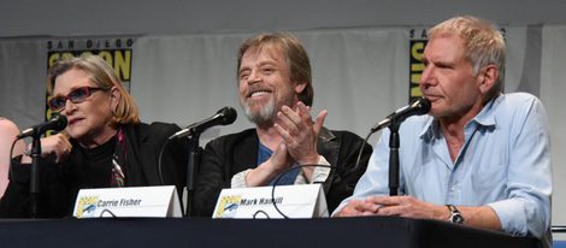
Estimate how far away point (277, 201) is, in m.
6.37
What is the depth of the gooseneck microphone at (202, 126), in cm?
739.1
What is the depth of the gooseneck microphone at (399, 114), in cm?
664.1
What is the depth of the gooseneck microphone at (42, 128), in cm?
784.8
